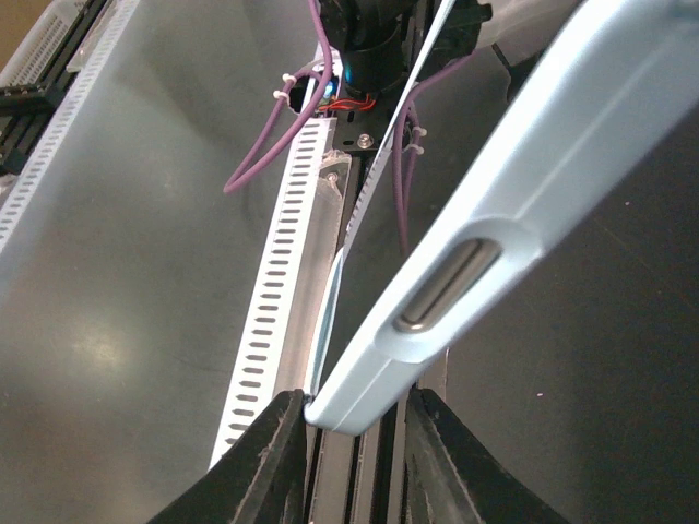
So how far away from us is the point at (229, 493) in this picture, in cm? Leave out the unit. 5.4
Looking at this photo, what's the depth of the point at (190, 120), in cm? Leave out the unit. 51.6
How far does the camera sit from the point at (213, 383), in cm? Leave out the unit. 35.4
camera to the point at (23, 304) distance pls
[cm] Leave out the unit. 44.5
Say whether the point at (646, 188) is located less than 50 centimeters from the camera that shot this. Yes
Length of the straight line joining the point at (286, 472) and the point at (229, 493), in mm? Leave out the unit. 17
